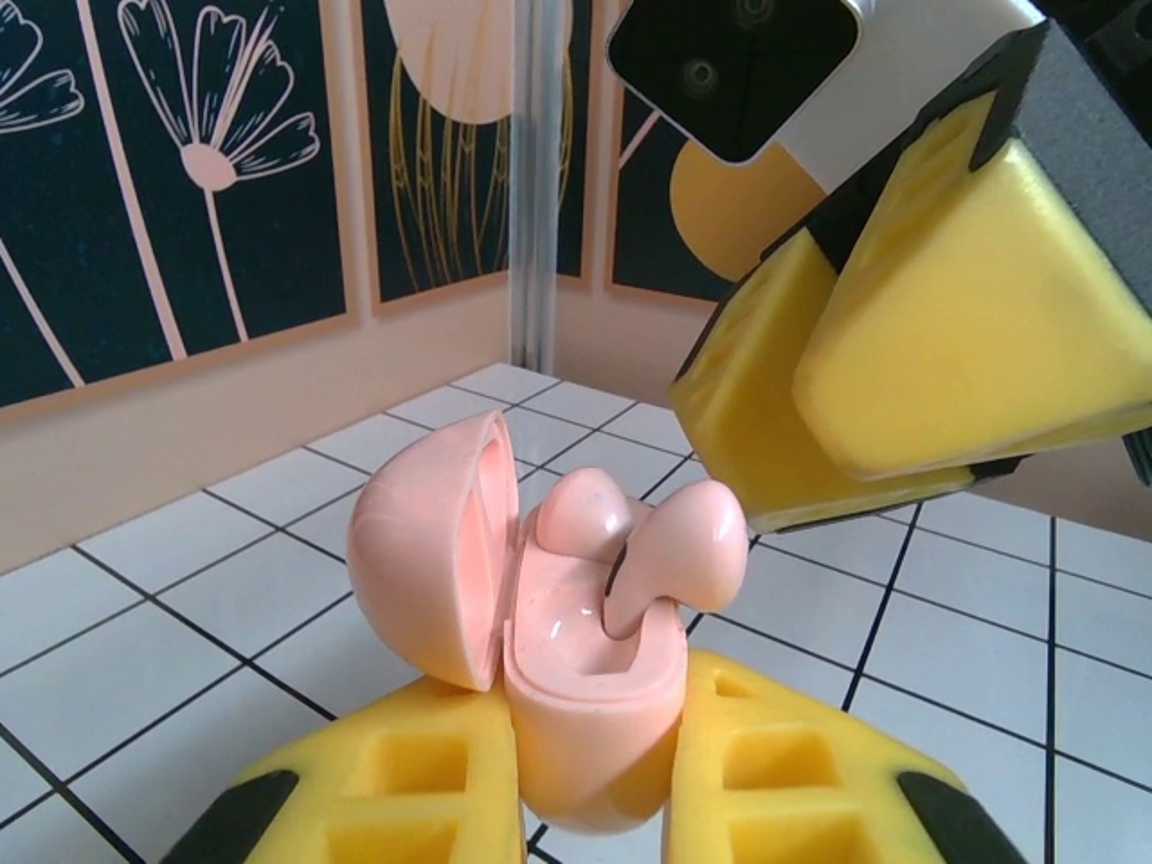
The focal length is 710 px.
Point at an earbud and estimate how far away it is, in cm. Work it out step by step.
Pixel: (686, 553)
Endpoints: (611, 575), (746, 535)
Size in the image = sqrt((746 - 611)^2 + (575 - 535)^2) = 141 px
True size: about 1.7 cm
Depth = focal length * true size / size in the image = 710 * 1.7 / 141 = 8.6 cm
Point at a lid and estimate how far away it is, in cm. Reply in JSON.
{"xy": [438, 512], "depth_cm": 7.2}
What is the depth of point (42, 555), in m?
0.49
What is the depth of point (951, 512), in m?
0.60
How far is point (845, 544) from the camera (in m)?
0.55
